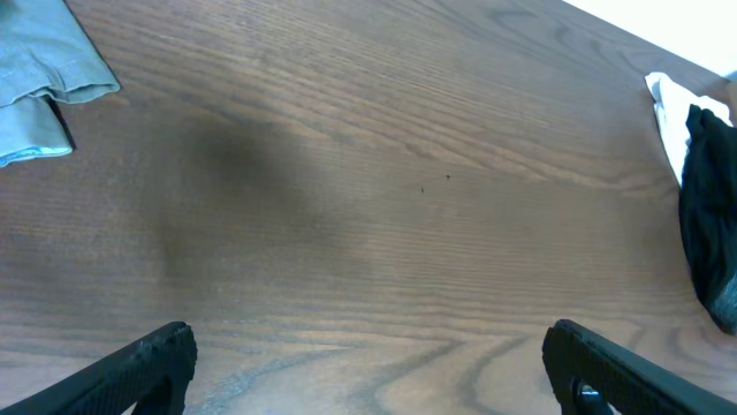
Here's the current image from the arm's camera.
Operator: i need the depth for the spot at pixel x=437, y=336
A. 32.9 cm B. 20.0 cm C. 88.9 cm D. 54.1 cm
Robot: A
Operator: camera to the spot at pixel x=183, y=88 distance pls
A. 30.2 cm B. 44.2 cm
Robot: A
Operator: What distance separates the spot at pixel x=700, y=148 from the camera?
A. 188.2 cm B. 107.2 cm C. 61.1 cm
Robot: C
